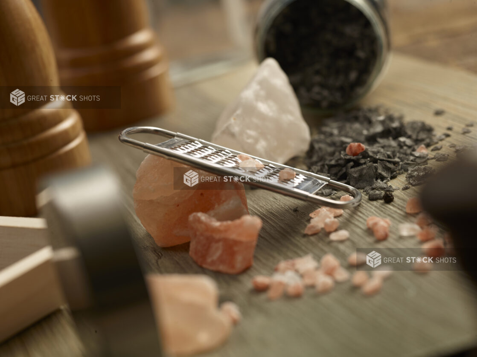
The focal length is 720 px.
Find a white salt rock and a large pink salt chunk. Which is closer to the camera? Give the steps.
White salt rock: pixel (265, 118), depth ~ 45.2 cm
Large pink salt chunk: pixel (179, 202), depth ~ 37.6 cm
Depths: 37.6 < 45.2
Closer: large pink salt chunk
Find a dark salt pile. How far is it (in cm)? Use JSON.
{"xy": [378, 151], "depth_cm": 43.4}
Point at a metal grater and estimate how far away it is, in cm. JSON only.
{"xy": [231, 166], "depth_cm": 37.2}
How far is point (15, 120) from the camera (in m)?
0.42
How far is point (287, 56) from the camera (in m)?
0.56
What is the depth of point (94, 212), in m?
0.29
